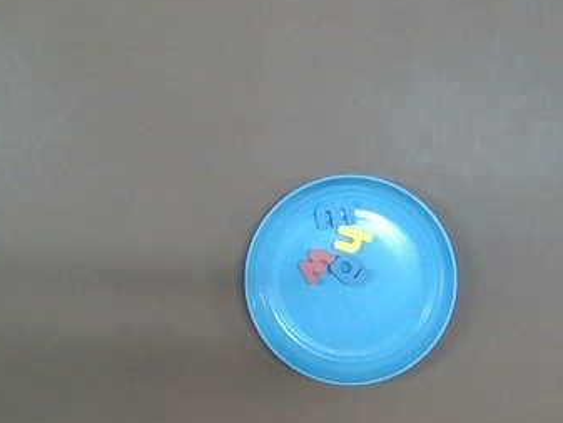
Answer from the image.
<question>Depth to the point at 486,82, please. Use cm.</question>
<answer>59.5 centimeters.</answer>
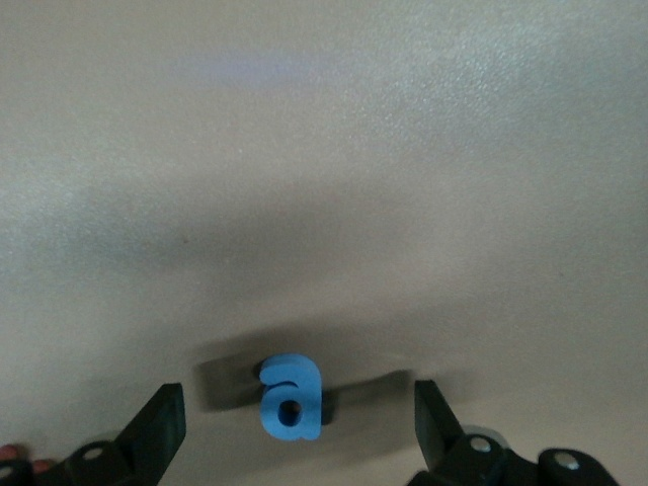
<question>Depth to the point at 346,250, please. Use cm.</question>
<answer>14.4 centimeters.</answer>
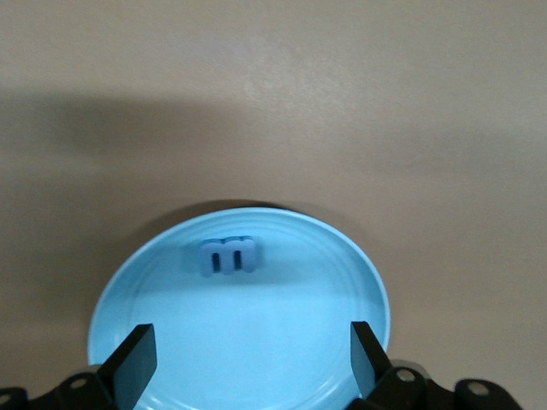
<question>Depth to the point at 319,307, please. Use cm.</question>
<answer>23.9 centimeters.</answer>
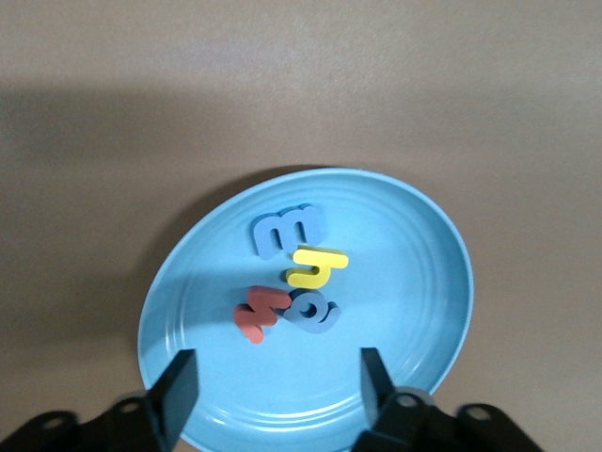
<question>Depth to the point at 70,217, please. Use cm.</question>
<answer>17.7 centimeters.</answer>
